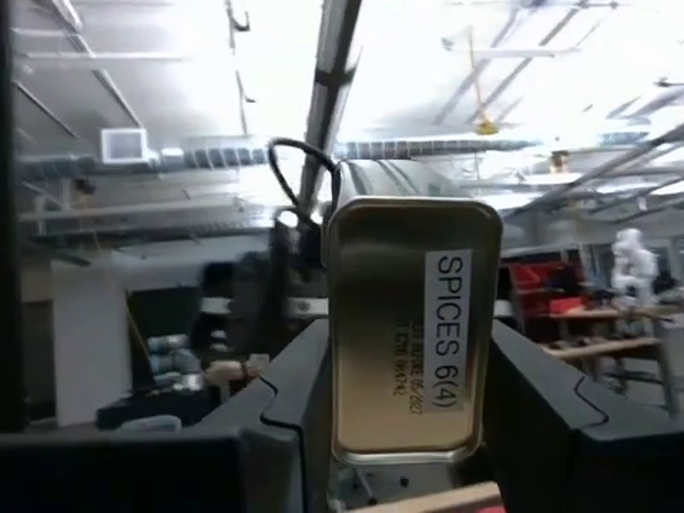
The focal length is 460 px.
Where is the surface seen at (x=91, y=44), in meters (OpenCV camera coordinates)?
(-1.590, -1.349, 2.995)

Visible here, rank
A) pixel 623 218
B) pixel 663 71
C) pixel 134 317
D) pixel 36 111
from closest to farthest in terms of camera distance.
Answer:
pixel 36 111, pixel 663 71, pixel 134 317, pixel 623 218

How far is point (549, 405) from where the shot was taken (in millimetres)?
65

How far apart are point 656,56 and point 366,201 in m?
4.797

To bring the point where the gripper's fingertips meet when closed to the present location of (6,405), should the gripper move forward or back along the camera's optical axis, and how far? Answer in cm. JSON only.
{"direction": "forward", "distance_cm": 46.7}

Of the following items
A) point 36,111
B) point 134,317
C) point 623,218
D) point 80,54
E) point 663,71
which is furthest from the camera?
point 623,218

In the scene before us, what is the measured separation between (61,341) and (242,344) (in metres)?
5.663

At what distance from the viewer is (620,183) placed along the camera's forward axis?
17.130 feet

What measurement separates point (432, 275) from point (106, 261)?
228.23 inches

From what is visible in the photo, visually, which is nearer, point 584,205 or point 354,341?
point 354,341

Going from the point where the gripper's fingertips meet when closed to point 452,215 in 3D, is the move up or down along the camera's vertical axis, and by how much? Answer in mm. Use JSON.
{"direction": "up", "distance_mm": 26}

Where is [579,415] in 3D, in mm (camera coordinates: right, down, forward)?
(32, 22, 61)

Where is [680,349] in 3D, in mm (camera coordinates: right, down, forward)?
(2691, 742, 3498)

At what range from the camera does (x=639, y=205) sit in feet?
17.167

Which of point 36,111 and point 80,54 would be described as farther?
point 36,111

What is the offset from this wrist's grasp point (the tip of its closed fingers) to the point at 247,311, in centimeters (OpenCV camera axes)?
(-6.5, 1.0, 13.4)

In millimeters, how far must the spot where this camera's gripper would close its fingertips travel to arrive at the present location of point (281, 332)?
138

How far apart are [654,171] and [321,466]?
6.359 m

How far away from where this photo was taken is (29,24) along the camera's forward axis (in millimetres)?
2834

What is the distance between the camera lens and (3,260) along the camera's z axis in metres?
0.606

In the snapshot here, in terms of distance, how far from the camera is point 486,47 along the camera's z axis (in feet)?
11.162

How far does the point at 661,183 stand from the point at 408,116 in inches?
129.98

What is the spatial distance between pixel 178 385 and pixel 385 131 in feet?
9.440

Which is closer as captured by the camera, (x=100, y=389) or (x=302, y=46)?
(x=302, y=46)

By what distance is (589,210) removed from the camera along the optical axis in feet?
17.427

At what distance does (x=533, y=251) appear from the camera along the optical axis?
5212 mm

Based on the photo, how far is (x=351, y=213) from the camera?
0.084 meters
